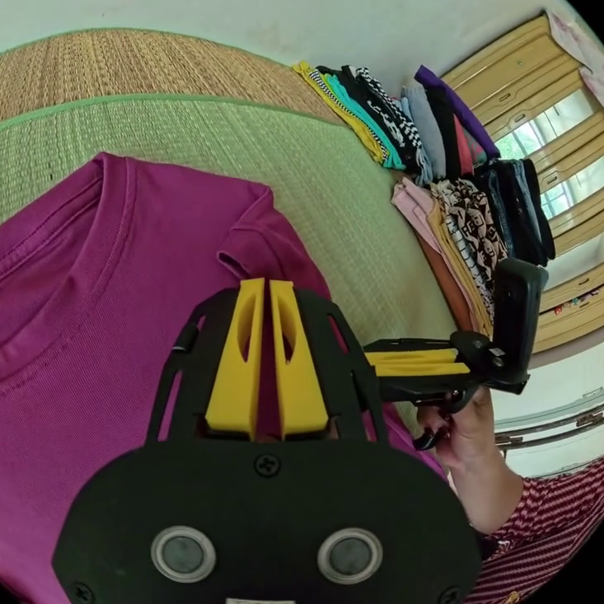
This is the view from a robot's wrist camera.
Roughly how far is the spot at 179,240 from the green woven mat at 116,127 in the actual scene?
(A) 17 cm (B) 10 cm

A

If you measured from the camera, would the spot at 469,227 or the green woven mat at 116,127 be closer?
(A) the green woven mat at 116,127 (B) the spot at 469,227

A

What's the camera's distance to the spot at 195,124?
(A) 23 cm (B) 7 cm (C) 10 cm (D) 16 cm

A

Looking at this photo, what's the depth of the spot at 58,268?
(A) 11 cm (B) 6 cm

A

For this image, determine the depth of the spot at 213,213.
(A) 21 cm (B) 13 cm

A

At what distance from the camera does the spot at 179,240 appear?
(A) 18 cm (B) 10 cm

A

I'd like the distance from the camera to the spot at 320,115.
(A) 52 cm (B) 30 cm

A

Roughly how far is the spot at 320,115 from the spot at 58,268 in the actual scene?
(A) 140 cm (B) 68 cm

B

